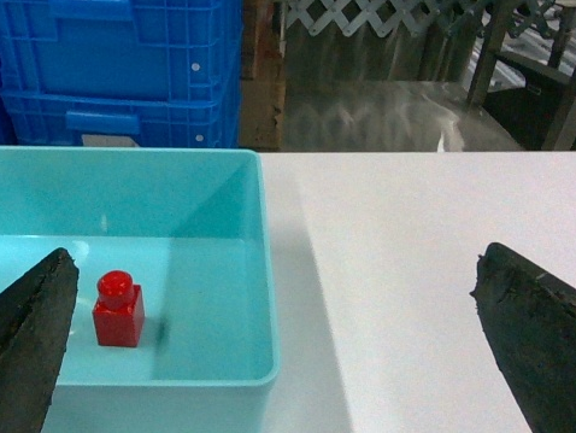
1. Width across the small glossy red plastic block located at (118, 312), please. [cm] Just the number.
3.6
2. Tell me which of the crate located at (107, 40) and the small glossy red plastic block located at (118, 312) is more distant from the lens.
crate
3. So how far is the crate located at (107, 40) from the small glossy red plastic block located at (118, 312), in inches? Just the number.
15.2
